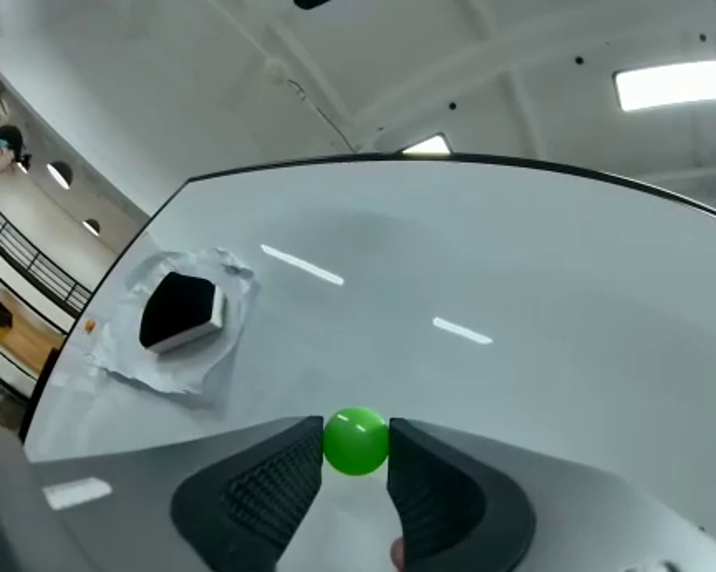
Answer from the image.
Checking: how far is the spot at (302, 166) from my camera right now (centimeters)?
Around 44.0 centimeters.

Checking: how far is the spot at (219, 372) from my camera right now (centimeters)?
Around 21.4 centimeters.

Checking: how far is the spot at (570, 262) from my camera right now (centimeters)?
Around 19.7 centimeters.

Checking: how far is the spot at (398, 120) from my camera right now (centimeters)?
Around 210.8 centimeters.

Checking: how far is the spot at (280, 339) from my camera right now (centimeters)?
Around 22.8 centimeters.

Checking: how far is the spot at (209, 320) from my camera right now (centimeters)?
Around 23.7 centimeters.

